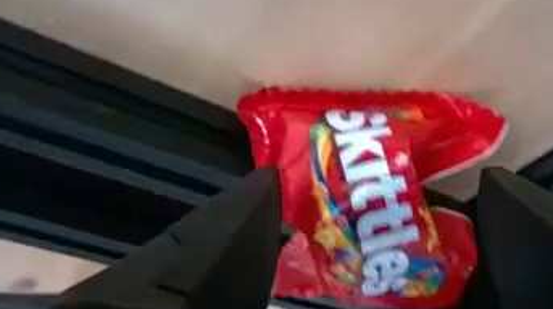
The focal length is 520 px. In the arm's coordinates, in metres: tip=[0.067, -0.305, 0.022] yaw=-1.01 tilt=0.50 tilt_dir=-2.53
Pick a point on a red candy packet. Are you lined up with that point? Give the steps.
Red candy packet: at (374, 156)
Where the gripper would land: (376, 87)
Gap right in the image: about -0.001 m
Gap up in the image: about -0.008 m
Image right, in the arm's axes = (cos(yaw), sin(yaw)) = (cos(-1.01), sin(-1.01)) = (0.532, -0.847)
Image up, in the arm's axes = (-sin(yaw), cos(yaw)) = (0.847, 0.532)
Move = gap right * image right + gap up * image up = -0.001 * (0.532, -0.847) + (-0.008) * (0.847, 0.532) = (-0.007, -0.003) m
New position = tip + move = (0.067, -0.305) + (-0.007, -0.003) = (0.060, -0.308) m
Distance to move = sqrt((-0.007)^2 + (-0.003)^2) = 0.008 m
Lined up (within 0.02 m)? 0.008 < 0.02, so yes
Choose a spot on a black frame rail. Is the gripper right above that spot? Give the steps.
Black frame rail: at (12, 65)
Where the gripper would land: (376, 87)
Gap right in the image: about -0.081 m
Gap up in the image: about 0.016 m
Image right, in the arm's axes = (cos(yaw), sin(yaw)) = (cos(-1.01), sin(-1.01)) = (0.532, -0.847)
Image up, in the arm's axes = (-sin(yaw), cos(yaw)) = (0.847, 0.532)
Move = gap right * image right + gap up * image up = -0.081 * (0.532, -0.847) + 0.016 * (0.847, 0.532) = (-0.030, 0.077) m
New position = tip + move = (0.067, -0.305) + (-0.030, 0.077) = (0.037, -0.228) m
Distance to move = sqrt((-0.030)^2 + 0.077^2) = 0.083 m
Lined up (within 0.02 m)? 0.083 >= 0.02, so no
